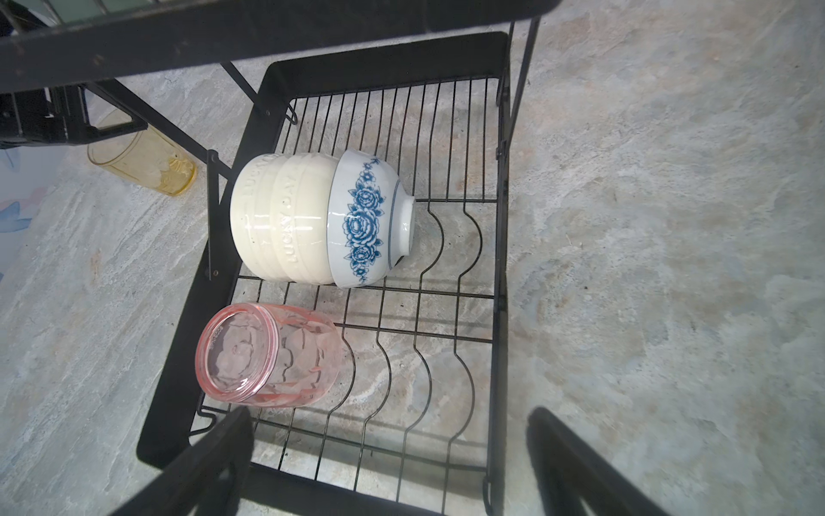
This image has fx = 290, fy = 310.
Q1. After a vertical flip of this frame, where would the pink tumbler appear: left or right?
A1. Left

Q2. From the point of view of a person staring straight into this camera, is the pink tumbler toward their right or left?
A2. Right

